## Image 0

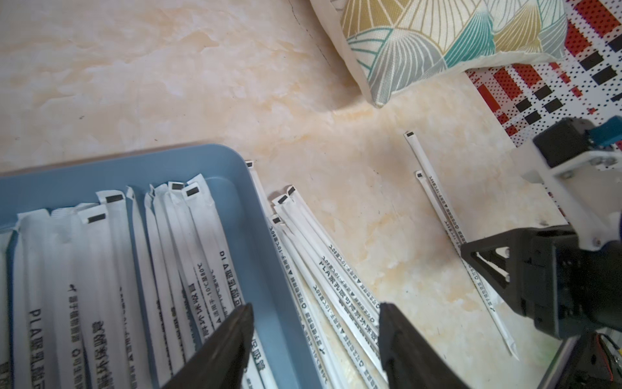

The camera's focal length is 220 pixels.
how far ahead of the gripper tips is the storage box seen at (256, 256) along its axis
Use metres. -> approx. 0.084 m
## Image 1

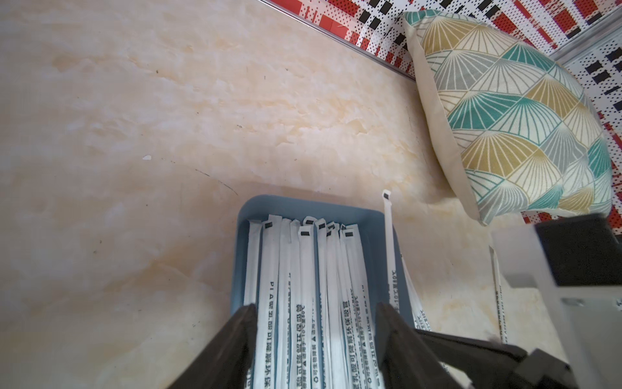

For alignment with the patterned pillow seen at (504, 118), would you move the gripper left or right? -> right
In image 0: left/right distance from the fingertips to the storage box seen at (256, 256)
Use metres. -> left: 0.049 m
